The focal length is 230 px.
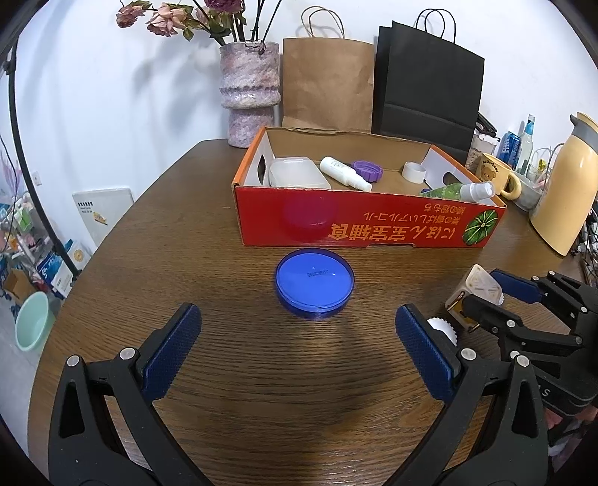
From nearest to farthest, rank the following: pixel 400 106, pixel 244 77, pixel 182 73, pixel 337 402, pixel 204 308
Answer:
1. pixel 337 402
2. pixel 204 308
3. pixel 244 77
4. pixel 400 106
5. pixel 182 73

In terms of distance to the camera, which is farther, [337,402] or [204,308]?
[204,308]

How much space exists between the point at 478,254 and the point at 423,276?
11.6cm

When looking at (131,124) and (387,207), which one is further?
(131,124)

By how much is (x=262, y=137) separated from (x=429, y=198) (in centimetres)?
24.9

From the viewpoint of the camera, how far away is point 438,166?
0.351 meters

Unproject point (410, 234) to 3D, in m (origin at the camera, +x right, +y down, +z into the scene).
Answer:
(0.120, -0.003, 0.227)

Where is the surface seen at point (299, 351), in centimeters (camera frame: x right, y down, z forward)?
(0.1, 8.3, 15.2)

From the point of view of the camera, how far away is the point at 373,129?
1.500 ft

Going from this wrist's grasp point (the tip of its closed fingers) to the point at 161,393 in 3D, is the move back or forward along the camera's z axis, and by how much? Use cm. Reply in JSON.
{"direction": "back", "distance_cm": 7.4}

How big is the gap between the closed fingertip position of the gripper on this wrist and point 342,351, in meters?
0.063

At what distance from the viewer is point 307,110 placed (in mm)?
456

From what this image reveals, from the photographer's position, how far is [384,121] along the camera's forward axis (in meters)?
0.415

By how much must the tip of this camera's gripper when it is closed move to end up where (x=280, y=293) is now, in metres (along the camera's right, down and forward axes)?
(-0.014, 0.009, 0.045)

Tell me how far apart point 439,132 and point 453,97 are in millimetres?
99

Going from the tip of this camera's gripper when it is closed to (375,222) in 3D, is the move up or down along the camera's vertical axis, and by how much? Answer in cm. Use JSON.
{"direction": "up", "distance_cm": 4.9}

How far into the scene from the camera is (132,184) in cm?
63.2

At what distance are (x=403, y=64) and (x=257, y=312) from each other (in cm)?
50.7

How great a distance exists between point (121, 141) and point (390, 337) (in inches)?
32.97

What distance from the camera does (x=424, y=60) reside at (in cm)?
31.7

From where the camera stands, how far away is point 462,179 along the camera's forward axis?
0.290 meters

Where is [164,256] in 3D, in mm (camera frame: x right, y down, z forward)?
(-143, 20, 216)

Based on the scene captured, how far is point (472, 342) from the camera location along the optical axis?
147 millimetres

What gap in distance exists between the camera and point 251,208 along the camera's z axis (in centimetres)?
20.0

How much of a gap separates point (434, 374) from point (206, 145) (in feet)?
1.900

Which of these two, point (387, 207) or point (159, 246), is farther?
point (159, 246)

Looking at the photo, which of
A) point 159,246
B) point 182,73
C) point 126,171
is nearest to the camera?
point 159,246
